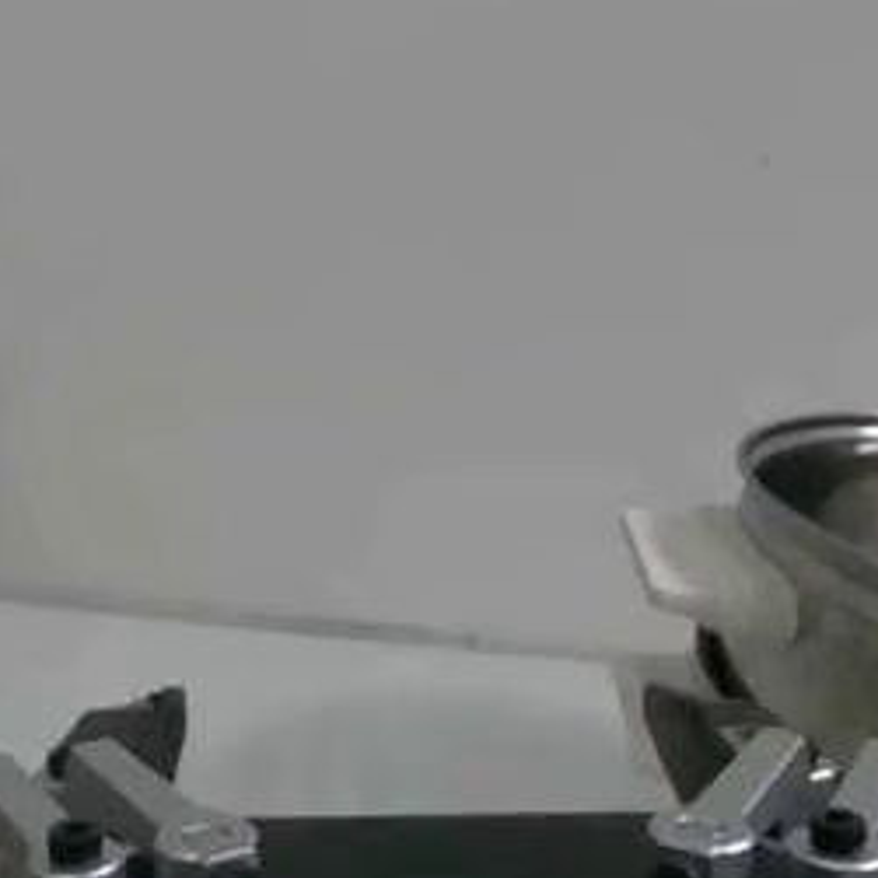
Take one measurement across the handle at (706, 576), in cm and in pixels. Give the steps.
Physical size ≈ 4.4 cm
Opposite edges: (640, 579), (780, 573)
Apparent size = √((780 - 640)² + (579 - 573)²) = 140 px
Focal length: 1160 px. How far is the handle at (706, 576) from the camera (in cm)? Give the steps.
Distance from the camera = focal length × physical size / apparent size = 1160 × 4.4 / 140 = 36.5 cm
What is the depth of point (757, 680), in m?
0.38
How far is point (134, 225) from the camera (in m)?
0.71
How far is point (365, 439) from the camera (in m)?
0.74
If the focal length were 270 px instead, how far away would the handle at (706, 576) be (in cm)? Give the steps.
Distance from the camera = focal length × physical size / apparent size = 270 × 4.4 / 140 = 8.5 cm
